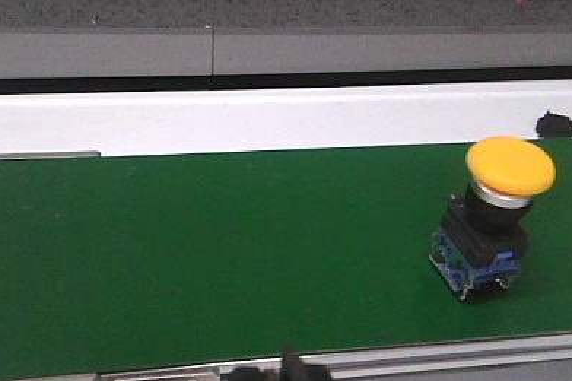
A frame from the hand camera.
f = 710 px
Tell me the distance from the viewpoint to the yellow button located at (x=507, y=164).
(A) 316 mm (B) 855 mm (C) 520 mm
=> (A) 316 mm
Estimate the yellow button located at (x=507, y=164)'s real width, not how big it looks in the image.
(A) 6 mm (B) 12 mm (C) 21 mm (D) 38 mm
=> (D) 38 mm
